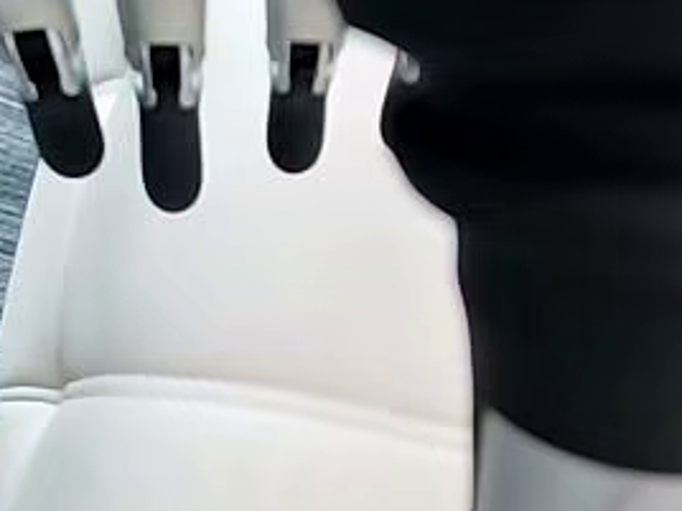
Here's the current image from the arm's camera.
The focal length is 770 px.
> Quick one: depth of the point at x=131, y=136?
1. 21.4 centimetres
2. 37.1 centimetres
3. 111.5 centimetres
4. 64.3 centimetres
2.
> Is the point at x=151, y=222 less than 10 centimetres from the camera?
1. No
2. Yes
1.
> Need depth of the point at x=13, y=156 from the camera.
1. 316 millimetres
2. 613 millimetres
2.
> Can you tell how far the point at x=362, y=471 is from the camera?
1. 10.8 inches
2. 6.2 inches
1.
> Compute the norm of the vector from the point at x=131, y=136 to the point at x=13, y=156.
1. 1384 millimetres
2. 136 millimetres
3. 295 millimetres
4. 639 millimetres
3.
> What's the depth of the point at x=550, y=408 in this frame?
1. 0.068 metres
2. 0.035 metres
1.
